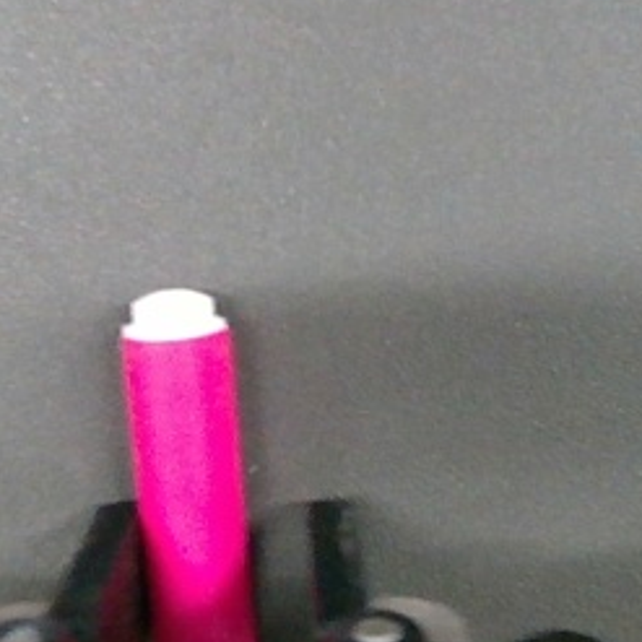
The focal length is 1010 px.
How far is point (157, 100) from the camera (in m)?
0.154
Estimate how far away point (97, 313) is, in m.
0.154
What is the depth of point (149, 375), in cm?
14.2
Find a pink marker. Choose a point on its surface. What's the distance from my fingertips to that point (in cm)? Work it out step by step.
Where the fingertips would meet: at (230, 605), depth ≈ 16.4 cm
Pink marker: at (191, 497), depth ≈ 14.3 cm
Ahead = object depth − fingertip depth = 14.3 − 16.4 = -2.1 cm
Right of the fingertips ≈ -0.4 cm
Down from the fingertips ≈ -2.4 cm
Total distance = √(ahead² + right² + down²) = √((-2.1)² + (-0.4)² + (-2.4)²) = 3.2 cm
